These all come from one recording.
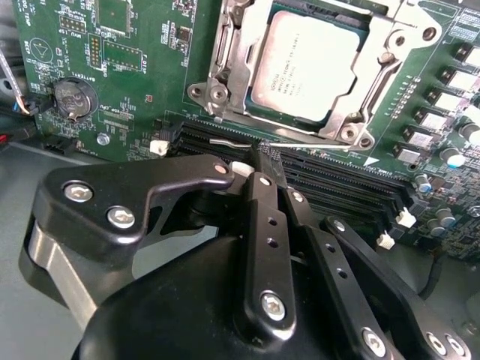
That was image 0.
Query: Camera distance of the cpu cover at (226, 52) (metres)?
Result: 0.136 m
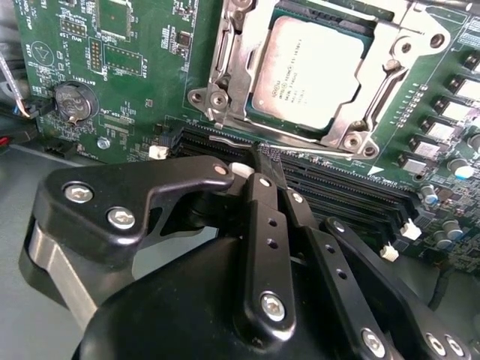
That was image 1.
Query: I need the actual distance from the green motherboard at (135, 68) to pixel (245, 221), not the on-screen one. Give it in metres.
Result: 0.104 m
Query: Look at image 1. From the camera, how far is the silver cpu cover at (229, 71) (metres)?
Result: 0.137 m
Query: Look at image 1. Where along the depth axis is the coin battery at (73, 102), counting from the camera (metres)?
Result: 0.161 m
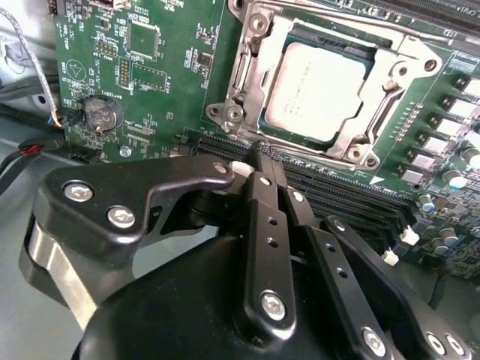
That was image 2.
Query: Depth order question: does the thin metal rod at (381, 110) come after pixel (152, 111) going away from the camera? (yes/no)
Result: No
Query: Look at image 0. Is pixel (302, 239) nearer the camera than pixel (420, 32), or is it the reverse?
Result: Pixel (302, 239)
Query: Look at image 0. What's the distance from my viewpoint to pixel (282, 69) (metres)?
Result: 0.135 m
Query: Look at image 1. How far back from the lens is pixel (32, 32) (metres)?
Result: 0.149 m
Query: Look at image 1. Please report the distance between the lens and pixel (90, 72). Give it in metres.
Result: 0.156 m
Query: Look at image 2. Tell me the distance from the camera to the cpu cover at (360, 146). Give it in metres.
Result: 0.159 m
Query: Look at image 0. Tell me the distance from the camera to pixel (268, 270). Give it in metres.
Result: 0.073 m
